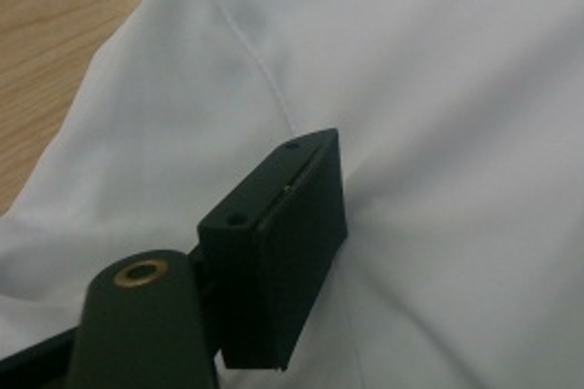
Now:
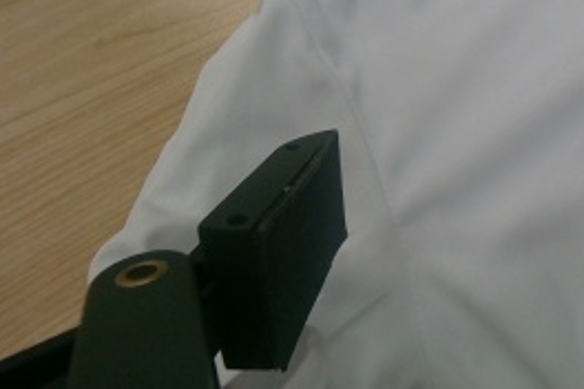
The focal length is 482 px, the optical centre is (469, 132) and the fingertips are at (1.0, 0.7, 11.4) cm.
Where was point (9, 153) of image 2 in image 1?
out of view
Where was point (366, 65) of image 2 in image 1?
[293, 40]
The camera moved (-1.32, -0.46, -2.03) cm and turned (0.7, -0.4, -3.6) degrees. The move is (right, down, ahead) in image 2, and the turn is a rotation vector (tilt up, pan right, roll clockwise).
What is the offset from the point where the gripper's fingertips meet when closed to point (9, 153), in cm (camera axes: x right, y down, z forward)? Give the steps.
Match in image 1: out of view, so can't triangulate
Depth by eye ~ 13.5 cm
Right of the camera = (x - centre x) * depth / focal length = (9 - 469) * 13.5 / 482 = -12.9 cm
Down from the camera = (y - centre y) * depth / focal length = (153 - 132) * 13.5 / 482 = 0.6 cm
Offset = (right, down, depth) - fingertips = (-12.9, 0.6, 13.5) - (1.0, 0.7, 11.4) = (-13.9, -0.1, 2.1) cm
Between the fingers? no
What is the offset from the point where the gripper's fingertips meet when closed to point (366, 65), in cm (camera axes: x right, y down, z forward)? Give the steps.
Match in image 1: (293, 40)
Lens distortion: small
Without the rotation = (293, 40) rotated by (-0.7, 0.4, 3.6) degrees = (303, 36)
Shift in x = 303 - 366 = -63 px
Pixels from centre = 303 - 469 = -166 px
Depth = (focal length * move right - pixels from centre * move ahead) / shift = (482 * (-1.32) - (-166) * (-2.03)) / (-63) = (-636.24 - 336.98) / (-63) = -973.22 / (-63) = 15.4 cm
Right of the camera = (x - centre x) * depth / focal length = (366 - 469) * 15.4 / 482 = -3.3 cm
Down from the camera = (y - centre y) * depth / focal length = (65 - 132) * 15.4 / 482 = -2.1 cm
Offset = (right, down, depth) - fingertips = (-3.3, -2.1, 15.4) - (1.0, 0.7, 11.4) = (-4.3, -2.8, 4.0) cm
Between the fingers? no
